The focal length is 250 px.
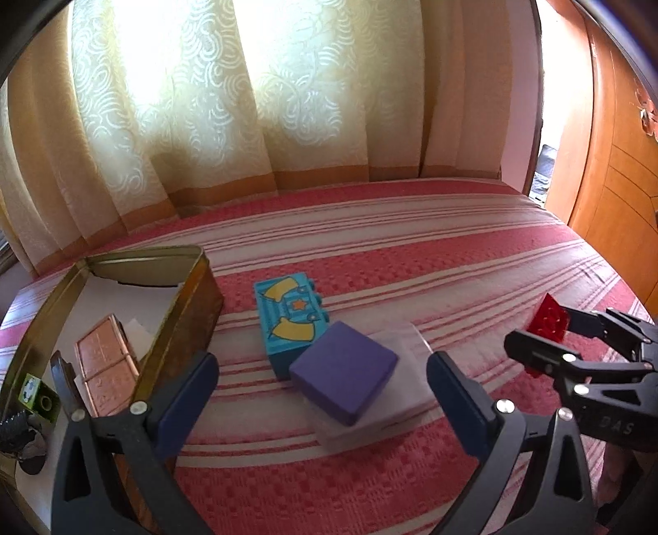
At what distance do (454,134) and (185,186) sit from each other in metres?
0.47

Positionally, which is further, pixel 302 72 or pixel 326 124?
pixel 326 124

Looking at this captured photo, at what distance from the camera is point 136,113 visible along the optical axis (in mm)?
222

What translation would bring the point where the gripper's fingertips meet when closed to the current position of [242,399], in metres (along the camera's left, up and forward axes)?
(0.050, -0.039, 0.010)

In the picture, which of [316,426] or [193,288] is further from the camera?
[193,288]

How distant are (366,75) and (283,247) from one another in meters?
0.29

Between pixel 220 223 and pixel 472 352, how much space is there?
321 mm

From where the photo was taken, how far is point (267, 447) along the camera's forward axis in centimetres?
11.8

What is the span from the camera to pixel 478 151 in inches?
15.55

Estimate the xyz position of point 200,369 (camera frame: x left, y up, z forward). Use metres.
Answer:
(0.049, -0.036, 0.090)

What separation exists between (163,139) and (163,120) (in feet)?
0.10

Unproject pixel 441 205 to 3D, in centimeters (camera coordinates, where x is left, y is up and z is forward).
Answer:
(-17.7, 11.2, 33.0)

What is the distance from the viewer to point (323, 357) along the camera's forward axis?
0.370ft

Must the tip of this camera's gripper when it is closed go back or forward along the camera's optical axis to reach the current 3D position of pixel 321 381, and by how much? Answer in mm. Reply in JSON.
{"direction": "back", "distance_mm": 27}

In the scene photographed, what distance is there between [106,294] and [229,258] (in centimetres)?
15.1

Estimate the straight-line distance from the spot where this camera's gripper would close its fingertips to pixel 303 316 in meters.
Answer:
0.03

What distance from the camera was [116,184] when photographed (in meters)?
0.25

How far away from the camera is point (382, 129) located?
33.9 cm

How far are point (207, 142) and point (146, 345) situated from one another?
0.891 feet

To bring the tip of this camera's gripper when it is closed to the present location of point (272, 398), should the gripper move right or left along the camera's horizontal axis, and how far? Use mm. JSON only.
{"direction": "left", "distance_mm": 30}

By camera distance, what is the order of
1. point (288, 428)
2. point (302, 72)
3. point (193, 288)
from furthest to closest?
point (302, 72)
point (193, 288)
point (288, 428)

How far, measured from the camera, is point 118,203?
27.1cm

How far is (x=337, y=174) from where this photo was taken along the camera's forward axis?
369 millimetres

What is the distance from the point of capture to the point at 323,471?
4.22 inches

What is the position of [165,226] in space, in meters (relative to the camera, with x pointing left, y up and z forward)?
(0.238, 0.084, 0.324)

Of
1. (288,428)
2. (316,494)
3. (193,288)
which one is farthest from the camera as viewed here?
(193,288)

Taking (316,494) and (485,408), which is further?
(316,494)
